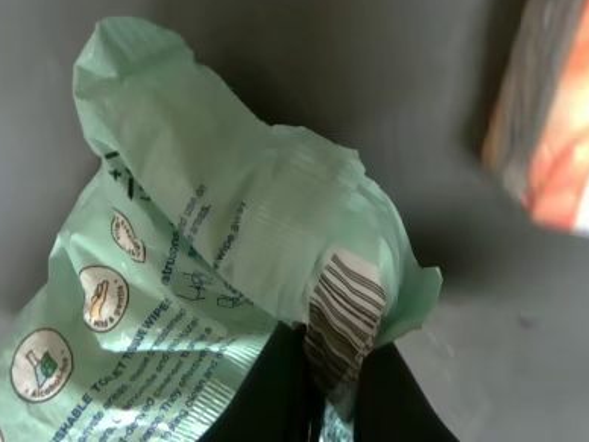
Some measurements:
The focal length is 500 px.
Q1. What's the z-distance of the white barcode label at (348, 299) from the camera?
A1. Estimated at 81mm.

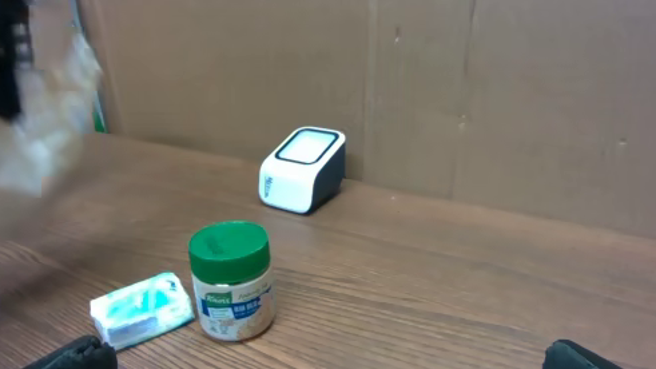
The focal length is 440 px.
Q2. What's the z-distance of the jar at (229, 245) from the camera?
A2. Estimated at 355mm.

